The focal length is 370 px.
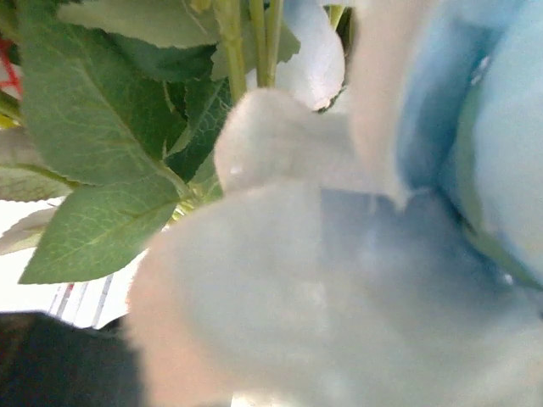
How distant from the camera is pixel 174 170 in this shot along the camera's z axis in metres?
0.155

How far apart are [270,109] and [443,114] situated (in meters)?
0.036

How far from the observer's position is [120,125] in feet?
0.472

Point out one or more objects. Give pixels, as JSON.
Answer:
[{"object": "blurred pale blue bloom", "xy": [335, 297]}]

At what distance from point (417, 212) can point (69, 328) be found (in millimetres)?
61

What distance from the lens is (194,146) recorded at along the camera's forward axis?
0.151 metres

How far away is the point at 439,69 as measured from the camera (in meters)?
0.064

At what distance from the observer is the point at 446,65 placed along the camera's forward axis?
0.064 metres

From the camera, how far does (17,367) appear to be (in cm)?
3.2

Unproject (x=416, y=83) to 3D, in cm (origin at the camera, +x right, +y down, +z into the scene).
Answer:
(2.6, -2.2, 6.5)

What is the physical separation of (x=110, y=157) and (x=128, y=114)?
0.061 ft

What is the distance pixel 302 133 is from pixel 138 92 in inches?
3.52

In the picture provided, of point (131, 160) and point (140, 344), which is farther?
point (131, 160)

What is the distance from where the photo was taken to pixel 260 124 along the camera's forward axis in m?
0.082

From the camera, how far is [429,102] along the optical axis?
66mm

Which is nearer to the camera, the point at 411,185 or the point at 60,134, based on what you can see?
the point at 411,185

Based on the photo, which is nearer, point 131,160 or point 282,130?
point 282,130

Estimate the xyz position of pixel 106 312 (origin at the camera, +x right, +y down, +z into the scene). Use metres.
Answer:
(-0.195, 0.129, 0.438)
